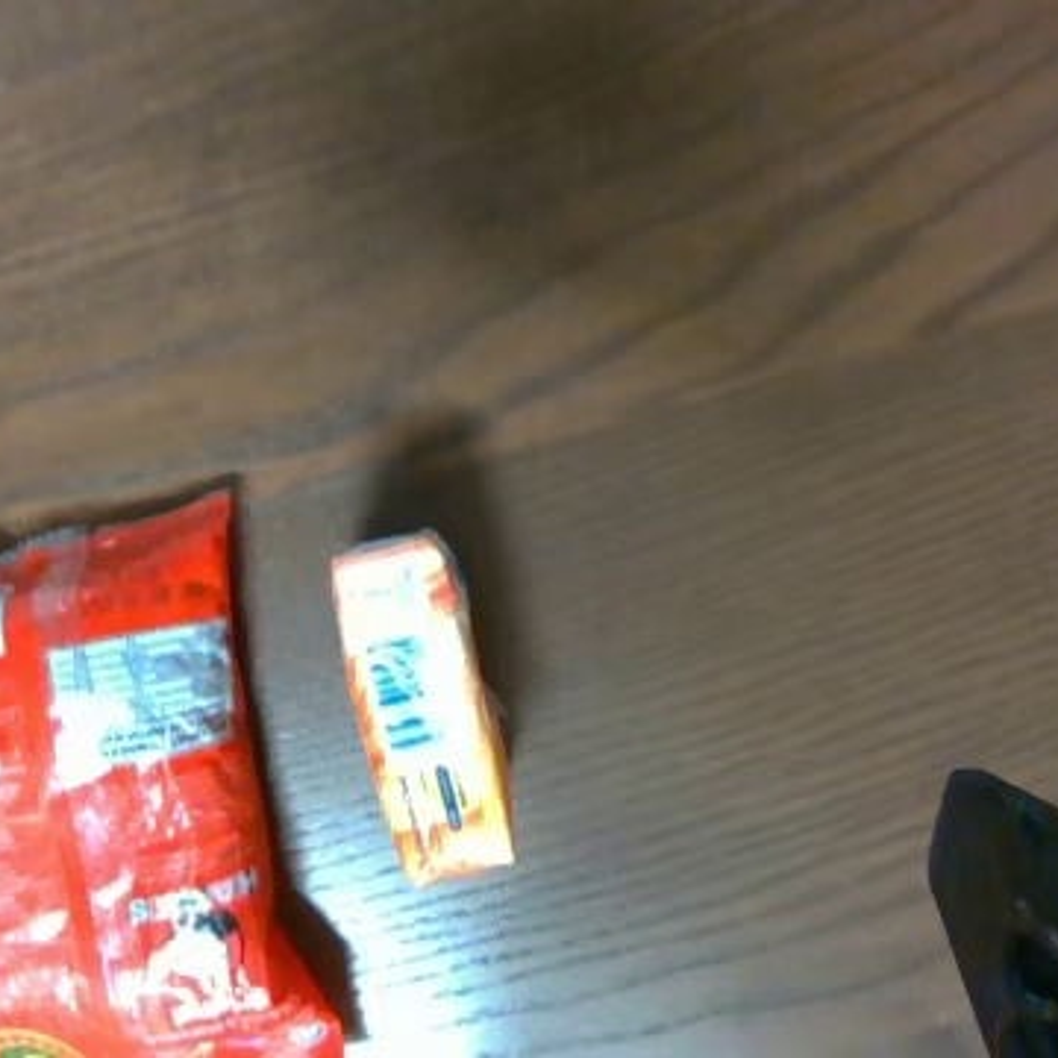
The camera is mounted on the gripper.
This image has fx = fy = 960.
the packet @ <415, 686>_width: 29 mm.
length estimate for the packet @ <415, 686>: 76 mm.
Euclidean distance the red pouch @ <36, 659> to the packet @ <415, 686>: 96 mm.
